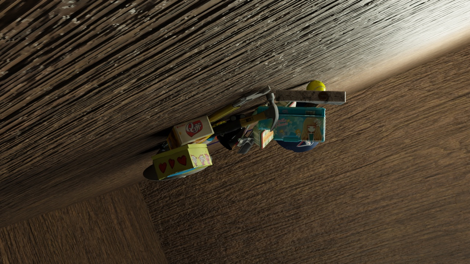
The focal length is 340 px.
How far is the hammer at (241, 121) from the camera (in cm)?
115.7
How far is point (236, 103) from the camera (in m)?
0.985
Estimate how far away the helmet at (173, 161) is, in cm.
129.4
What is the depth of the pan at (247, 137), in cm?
135.7
